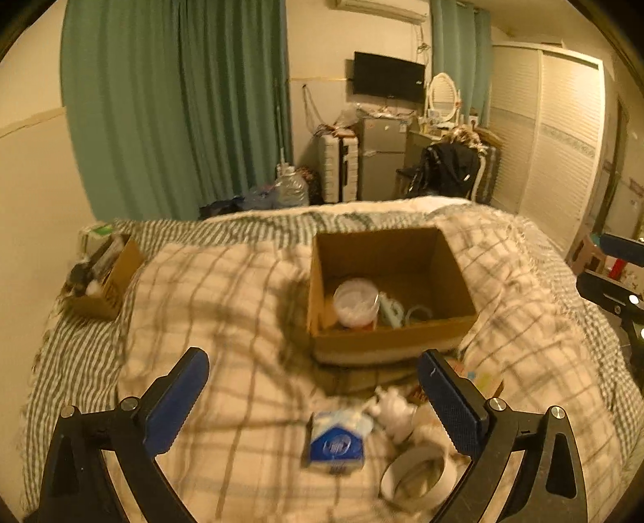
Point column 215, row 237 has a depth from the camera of 55.2cm.
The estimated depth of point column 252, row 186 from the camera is 235.1cm.
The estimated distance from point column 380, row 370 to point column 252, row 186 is 233.5cm.
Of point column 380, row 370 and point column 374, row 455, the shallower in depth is point column 374, row 455.
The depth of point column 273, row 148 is 220.0cm.
